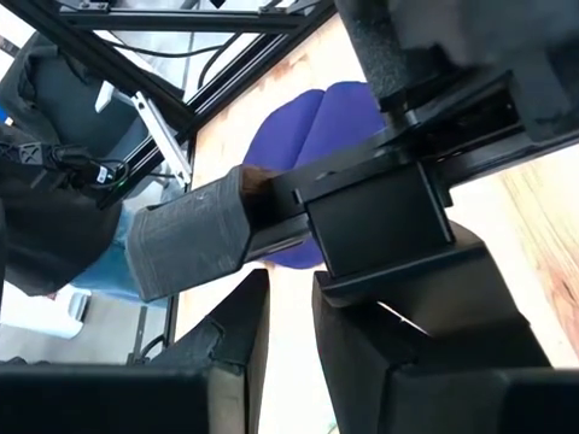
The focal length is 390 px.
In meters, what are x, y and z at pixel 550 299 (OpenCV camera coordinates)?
(0.130, 0.042, 0.207)

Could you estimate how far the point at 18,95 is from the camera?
1737 mm

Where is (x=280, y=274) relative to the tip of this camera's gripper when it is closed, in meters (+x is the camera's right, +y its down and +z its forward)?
(-0.009, 0.031, 0.232)

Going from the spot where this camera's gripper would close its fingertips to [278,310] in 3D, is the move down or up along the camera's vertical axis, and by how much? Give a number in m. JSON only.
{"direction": "down", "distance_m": 0.058}

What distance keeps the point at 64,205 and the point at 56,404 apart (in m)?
0.777

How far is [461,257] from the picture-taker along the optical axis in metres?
0.067

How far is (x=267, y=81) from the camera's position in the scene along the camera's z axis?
0.531m

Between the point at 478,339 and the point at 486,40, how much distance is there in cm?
5.2

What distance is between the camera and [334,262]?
0.249 ft

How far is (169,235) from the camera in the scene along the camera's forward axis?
0.077m

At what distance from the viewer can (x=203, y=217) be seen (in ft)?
0.247

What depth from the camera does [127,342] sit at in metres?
2.039

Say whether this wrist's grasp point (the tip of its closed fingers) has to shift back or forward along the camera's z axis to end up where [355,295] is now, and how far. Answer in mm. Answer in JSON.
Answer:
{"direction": "back", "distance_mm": 35}

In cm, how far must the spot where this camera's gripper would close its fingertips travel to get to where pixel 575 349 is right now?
16.1

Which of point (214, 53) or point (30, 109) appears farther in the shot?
point (30, 109)

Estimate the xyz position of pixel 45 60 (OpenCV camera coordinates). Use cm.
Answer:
(-112.4, -71.9, 169.7)

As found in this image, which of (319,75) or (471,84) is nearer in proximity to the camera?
(471,84)

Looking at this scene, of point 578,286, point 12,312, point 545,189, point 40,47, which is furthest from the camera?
point 12,312

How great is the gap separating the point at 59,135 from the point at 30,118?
0.485 feet

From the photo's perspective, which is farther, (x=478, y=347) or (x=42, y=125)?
(x=42, y=125)

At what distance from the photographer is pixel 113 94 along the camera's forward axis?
1759mm

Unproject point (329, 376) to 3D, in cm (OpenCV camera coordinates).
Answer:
(0.9, 3.7, 9.1)

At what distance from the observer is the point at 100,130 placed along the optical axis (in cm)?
185.1

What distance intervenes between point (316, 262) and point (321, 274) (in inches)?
8.48

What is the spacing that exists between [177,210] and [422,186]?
47 millimetres

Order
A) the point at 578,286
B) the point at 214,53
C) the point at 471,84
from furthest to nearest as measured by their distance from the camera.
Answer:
the point at 214,53 > the point at 578,286 > the point at 471,84

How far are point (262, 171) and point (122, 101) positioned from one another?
195.5cm
